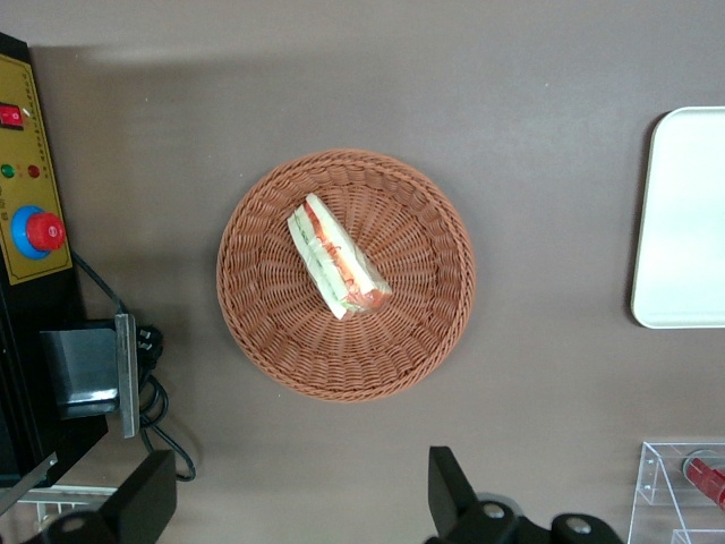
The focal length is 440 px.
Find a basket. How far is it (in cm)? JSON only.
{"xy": [364, 357], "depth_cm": 56.3}
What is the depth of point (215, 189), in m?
0.54
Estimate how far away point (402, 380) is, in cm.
52.5
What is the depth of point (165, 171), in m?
0.53
